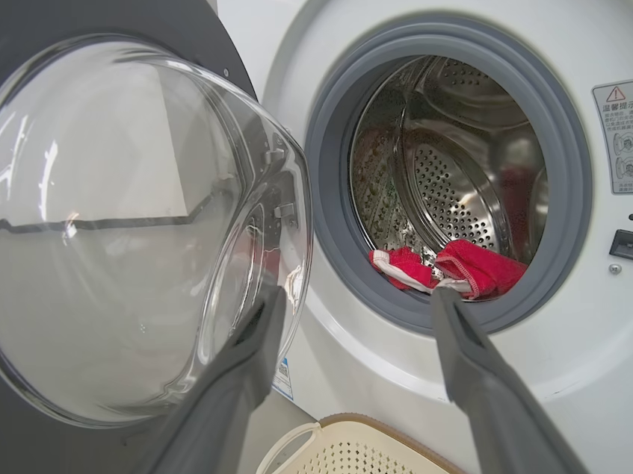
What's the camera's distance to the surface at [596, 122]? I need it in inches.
~10.3 in.
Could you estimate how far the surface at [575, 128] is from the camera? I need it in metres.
~0.273 m.
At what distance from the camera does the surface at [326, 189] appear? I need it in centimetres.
~51.0 cm.
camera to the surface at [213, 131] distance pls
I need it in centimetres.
~29.6 cm.
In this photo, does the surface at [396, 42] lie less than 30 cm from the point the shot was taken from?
No.
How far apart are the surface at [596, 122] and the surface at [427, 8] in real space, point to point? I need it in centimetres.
~17.4 cm.
